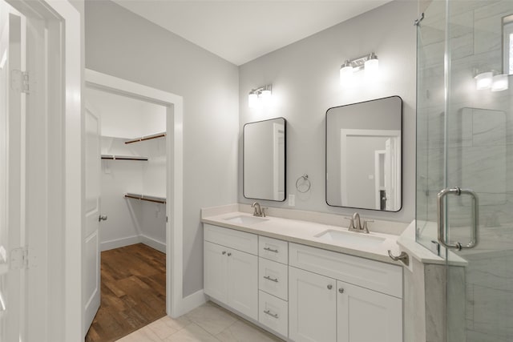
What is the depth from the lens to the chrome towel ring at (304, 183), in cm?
235.2
